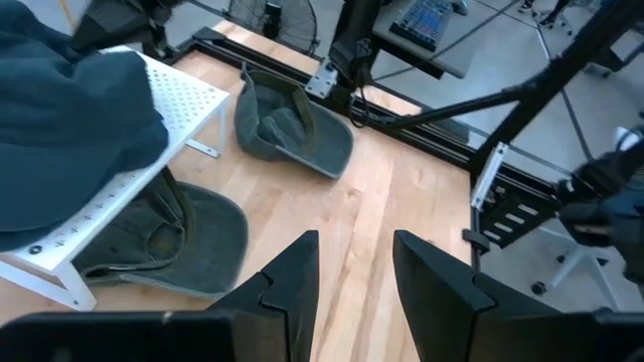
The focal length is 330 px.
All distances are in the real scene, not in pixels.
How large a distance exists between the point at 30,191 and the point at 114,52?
0.141 meters

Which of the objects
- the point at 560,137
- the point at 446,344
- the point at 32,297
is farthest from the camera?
the point at 560,137

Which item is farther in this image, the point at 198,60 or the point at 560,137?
the point at 560,137

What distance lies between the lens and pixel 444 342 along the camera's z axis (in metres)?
0.070

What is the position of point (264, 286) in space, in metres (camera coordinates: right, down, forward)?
(-0.013, 0.021, 0.068)

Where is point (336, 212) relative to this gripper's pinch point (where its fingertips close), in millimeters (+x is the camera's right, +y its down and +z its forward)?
(12, 32, 480)

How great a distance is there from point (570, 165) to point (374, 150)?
2.760 meters

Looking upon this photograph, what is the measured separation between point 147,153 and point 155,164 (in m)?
0.030

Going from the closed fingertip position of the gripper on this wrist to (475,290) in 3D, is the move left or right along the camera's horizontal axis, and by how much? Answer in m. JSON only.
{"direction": "right", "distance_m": 0.020}

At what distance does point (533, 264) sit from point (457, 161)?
139.4cm

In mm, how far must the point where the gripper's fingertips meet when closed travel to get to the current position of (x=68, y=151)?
294

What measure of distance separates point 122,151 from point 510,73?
13.290 feet

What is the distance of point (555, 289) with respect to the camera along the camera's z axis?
171.2cm

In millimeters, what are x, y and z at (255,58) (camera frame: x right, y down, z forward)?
(-169, -307, 793)

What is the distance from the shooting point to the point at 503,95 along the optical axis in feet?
2.140

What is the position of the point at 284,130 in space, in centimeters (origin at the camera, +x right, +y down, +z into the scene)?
(-8.1, -10.9, 65.5)

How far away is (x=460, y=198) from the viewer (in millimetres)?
714

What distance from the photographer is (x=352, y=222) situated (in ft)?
1.920

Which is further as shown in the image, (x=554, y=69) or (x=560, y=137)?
(x=560, y=137)

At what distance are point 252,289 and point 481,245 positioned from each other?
2.172ft

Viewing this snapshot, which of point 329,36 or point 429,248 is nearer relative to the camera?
point 429,248

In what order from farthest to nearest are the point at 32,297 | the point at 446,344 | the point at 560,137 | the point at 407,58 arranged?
the point at 560,137, the point at 407,58, the point at 32,297, the point at 446,344

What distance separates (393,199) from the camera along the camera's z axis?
65.3cm

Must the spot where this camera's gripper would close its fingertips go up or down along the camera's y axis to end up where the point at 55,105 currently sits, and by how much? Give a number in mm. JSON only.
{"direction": "up", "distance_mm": 82}

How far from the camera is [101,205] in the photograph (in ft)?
1.071

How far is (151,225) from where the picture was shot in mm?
452

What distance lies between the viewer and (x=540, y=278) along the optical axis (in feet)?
5.695
